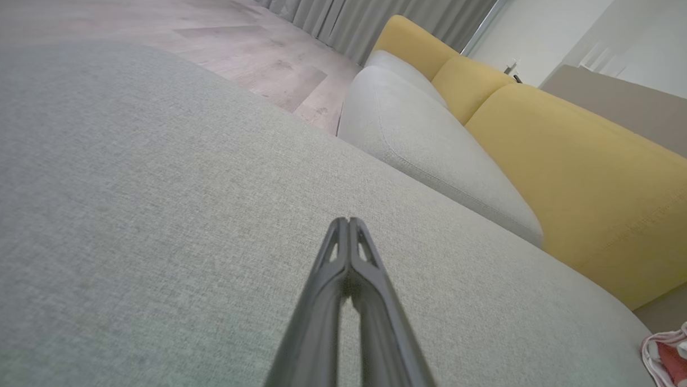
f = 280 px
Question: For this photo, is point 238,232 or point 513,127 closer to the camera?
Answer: point 238,232

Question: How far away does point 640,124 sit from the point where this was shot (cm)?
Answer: 98.1

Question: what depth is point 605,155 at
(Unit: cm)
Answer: 74.0

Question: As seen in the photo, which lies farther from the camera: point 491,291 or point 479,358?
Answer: point 491,291

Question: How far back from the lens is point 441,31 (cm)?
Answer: 316.2

